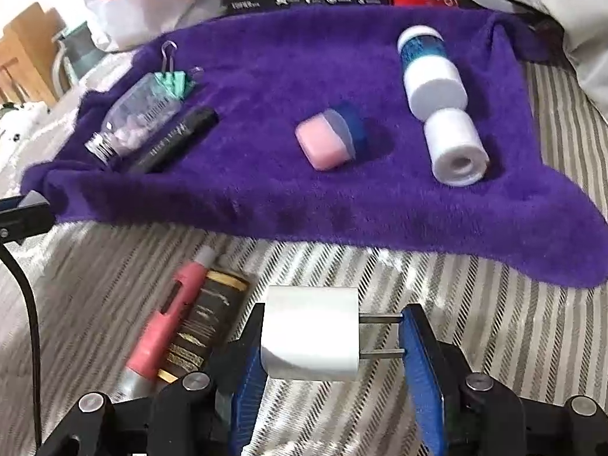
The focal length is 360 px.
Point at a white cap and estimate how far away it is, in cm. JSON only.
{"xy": [456, 148], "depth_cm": 16.4}
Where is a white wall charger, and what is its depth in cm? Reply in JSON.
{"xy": [310, 332], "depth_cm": 9.9}
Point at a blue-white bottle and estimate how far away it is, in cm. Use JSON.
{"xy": [427, 75], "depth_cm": 19.2}
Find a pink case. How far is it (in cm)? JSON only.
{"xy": [325, 139], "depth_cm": 19.5}
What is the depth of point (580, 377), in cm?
12.0
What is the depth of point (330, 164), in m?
0.20
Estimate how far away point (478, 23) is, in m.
0.24
